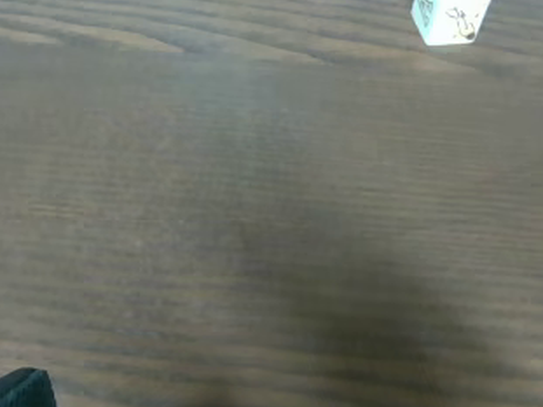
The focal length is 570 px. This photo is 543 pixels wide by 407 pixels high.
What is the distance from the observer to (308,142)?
0.27 meters

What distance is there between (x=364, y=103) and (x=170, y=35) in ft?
0.36

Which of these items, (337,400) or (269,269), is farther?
(269,269)

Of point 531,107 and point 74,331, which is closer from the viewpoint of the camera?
point 74,331

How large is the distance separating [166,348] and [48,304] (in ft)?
0.16

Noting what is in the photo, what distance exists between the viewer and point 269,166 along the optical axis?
0.26m

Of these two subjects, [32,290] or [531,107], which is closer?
[32,290]

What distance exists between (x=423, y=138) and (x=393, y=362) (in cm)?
11.4

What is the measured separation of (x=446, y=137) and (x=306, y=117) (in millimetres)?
69

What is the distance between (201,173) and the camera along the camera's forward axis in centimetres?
25.2

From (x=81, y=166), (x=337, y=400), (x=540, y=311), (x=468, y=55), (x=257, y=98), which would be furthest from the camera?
(x=468, y=55)

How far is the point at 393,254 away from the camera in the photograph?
0.23 m

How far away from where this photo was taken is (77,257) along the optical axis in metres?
0.23

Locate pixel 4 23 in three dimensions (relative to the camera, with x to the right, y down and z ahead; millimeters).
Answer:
(-138, -93, 302)

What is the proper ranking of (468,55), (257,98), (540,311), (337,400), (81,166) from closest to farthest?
(337,400) < (540,311) < (81,166) < (257,98) < (468,55)

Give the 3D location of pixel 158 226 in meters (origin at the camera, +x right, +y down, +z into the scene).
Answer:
(-0.046, 0.009, 0.235)

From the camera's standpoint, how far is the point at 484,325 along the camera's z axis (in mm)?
216

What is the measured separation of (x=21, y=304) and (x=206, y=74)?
13.9 centimetres

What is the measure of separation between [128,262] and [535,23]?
0.27 metres

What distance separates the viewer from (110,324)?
0.21 m

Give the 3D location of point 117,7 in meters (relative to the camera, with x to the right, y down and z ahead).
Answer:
(-0.083, -0.106, 0.314)

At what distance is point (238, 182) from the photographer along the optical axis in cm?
24.9

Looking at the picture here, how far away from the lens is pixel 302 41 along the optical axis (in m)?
0.31
